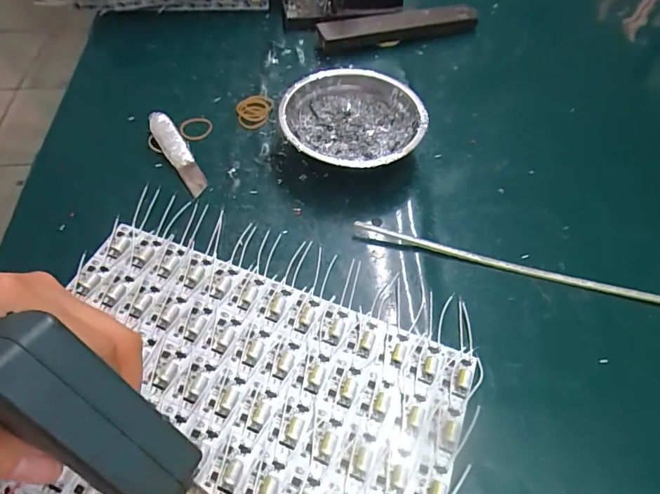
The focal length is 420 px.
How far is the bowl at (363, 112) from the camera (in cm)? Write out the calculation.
Opposite edges: (278, 117), (429, 117)
Real size ≈ 14.0 cm
Size in pixels = 429 − 278 = 151 px
Distance = focal length × real size ÷ size in pixels = 420 × 14.0 ÷ 151 = 38.9 cm
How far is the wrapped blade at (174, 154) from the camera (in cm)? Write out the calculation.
Opposite edges: (150, 113), (202, 192)
Real size ≈ 8.8 cm
Size in pixels = √((202 − 150)² + (192 − 113)²) = 95 px
Distance = focal length × real size ÷ size in pixels = 420 × 8.8 ÷ 95 = 38.9 cm
